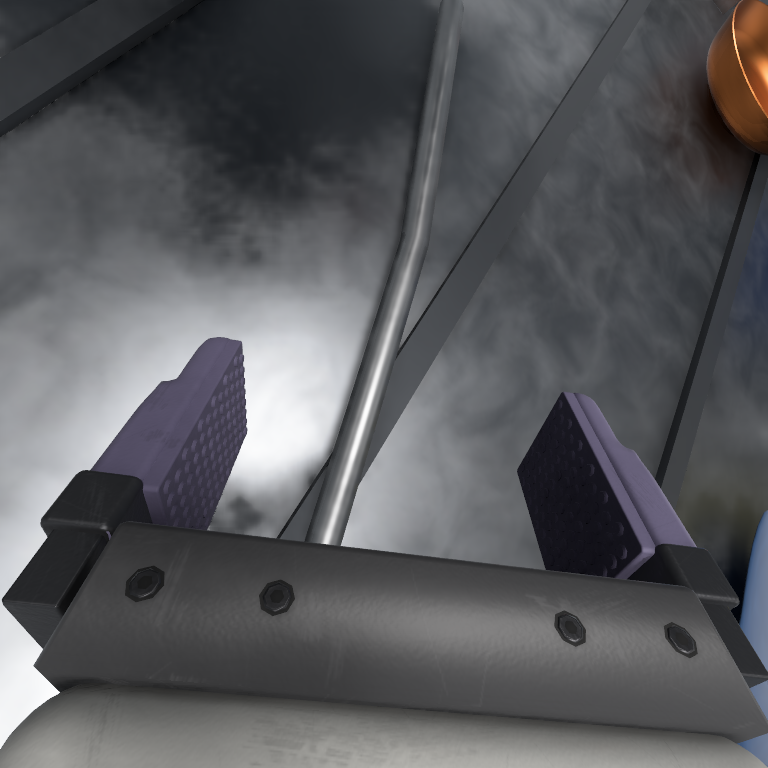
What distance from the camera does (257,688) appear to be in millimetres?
49

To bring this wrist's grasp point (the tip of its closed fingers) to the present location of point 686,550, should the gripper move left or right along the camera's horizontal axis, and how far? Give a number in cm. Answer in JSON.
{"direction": "right", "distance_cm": 5.7}

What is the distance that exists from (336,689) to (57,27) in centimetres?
34.7

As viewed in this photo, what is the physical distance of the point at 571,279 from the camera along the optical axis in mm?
374

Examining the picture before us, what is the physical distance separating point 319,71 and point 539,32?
26.6 centimetres

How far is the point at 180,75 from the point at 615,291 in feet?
1.297

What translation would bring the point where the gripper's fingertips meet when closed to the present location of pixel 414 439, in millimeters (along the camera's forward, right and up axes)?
(154, 18, -30)

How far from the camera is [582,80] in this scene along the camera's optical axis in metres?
0.416

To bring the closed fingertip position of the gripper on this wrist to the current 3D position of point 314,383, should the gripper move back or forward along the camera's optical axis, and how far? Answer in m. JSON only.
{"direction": "forward", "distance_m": 0.132}

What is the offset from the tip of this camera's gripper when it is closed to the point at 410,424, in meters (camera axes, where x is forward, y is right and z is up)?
(0.155, 0.015, -0.019)

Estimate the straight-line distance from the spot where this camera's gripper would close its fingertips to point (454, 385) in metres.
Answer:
0.181

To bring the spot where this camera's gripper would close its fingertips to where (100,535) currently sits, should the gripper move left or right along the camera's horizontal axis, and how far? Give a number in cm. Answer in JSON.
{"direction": "left", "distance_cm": 5.0}

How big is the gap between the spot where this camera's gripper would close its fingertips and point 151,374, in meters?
0.165

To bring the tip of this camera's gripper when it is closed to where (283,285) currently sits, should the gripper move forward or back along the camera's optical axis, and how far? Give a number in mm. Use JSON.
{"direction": "forward", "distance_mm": 134}

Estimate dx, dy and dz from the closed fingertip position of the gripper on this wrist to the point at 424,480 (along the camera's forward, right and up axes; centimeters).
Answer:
(15.2, 2.4, -5.8)

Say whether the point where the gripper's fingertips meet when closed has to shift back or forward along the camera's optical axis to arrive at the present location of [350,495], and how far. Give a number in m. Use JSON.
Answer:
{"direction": "forward", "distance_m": 0.109}

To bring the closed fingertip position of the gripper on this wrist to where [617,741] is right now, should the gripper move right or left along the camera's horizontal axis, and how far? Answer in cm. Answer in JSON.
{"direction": "right", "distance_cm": 2.6}

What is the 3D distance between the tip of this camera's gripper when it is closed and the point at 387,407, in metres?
0.141

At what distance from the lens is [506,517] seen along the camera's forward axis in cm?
30.5

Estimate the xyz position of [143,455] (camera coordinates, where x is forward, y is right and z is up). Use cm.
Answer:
(7.8, -4.6, -1.4)
